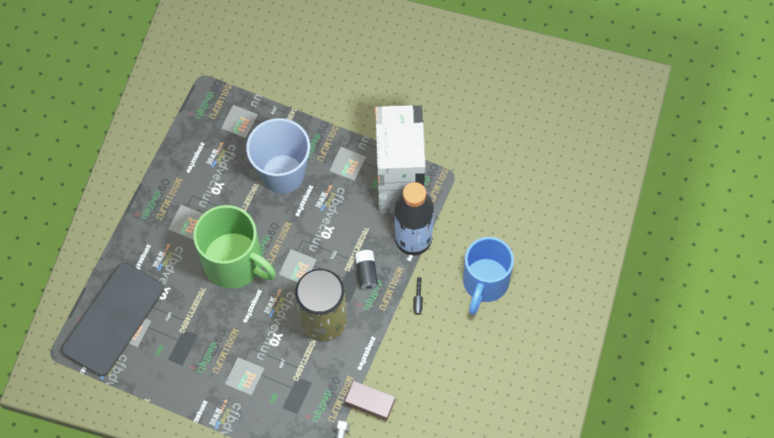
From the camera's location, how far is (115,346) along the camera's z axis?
6.920 feet

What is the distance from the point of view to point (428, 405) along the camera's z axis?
6.830 feet

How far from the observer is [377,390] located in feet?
6.79

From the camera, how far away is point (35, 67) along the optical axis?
3111 millimetres

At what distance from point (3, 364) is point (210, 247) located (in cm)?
87.7

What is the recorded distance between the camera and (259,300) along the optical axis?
2.14m

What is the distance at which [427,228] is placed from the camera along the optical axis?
2.09 m

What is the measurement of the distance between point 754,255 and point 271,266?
48.21 inches

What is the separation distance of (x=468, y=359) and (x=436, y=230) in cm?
19.8

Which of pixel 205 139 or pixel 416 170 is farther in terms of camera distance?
pixel 205 139

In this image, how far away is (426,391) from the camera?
2089 millimetres

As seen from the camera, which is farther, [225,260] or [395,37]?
[395,37]

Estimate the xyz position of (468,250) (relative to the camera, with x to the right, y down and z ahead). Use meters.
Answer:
(0.112, 0.043, 2.080)

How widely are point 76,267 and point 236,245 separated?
23.1 centimetres

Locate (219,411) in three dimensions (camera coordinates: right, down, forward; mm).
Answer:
(-230, 265, 2080)

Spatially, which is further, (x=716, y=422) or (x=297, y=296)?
(x=716, y=422)

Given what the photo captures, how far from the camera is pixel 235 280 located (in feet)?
6.96
